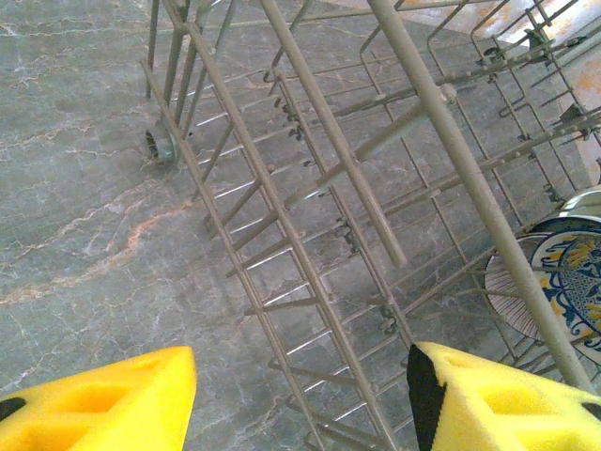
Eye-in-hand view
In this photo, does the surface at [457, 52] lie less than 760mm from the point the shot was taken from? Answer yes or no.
yes
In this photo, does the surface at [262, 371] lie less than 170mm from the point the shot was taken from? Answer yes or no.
no
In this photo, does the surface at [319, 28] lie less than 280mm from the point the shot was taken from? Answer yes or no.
no
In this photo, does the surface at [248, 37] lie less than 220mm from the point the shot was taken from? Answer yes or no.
no
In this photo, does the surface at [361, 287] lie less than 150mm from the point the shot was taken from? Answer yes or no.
no
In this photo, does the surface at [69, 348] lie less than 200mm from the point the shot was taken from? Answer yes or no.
no
